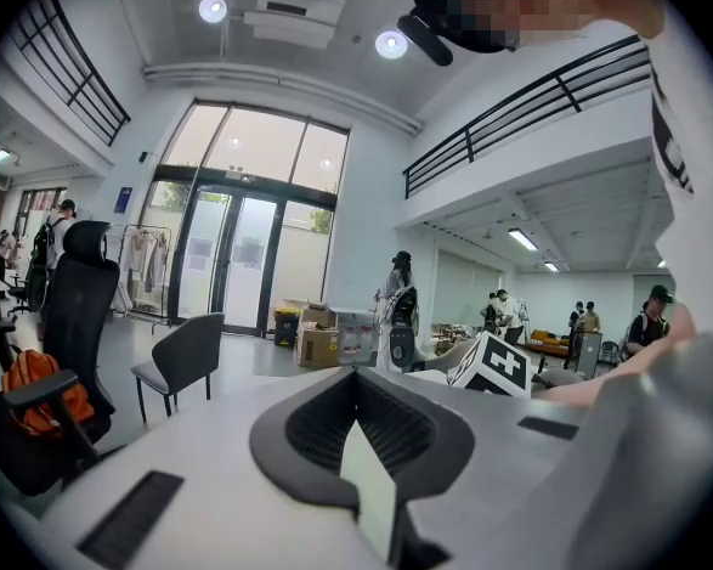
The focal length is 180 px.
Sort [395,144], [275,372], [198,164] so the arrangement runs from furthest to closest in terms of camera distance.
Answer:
1. [395,144]
2. [198,164]
3. [275,372]

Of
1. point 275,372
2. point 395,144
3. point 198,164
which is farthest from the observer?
point 395,144

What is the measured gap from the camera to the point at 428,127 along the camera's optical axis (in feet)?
10.220

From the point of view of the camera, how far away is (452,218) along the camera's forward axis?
10.747ft

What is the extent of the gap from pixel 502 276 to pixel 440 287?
122.64 inches

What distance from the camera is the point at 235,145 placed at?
2608mm

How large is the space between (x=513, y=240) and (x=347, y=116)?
4.708m

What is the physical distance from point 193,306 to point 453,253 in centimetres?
564.5

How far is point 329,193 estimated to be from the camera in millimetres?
3303

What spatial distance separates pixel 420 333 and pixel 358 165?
378.1 cm

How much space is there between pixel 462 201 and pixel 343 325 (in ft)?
8.134

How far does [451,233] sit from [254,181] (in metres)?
4.457

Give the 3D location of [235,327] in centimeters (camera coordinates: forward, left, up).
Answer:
(279.0, 208.0, -74.4)

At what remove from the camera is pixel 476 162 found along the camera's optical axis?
6.269 feet

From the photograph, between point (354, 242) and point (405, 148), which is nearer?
point (354, 242)

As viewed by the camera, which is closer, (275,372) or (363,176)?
(275,372)

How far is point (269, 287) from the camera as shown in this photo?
2.976 meters

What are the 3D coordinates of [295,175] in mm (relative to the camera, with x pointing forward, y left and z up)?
(3095, 1159, 2089)

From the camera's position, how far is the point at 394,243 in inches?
141.44

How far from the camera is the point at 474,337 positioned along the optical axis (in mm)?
4655

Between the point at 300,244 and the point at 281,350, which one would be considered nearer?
the point at 281,350

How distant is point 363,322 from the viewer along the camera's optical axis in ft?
9.448

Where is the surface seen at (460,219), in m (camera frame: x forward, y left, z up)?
(3.252, -2.078, 1.293)
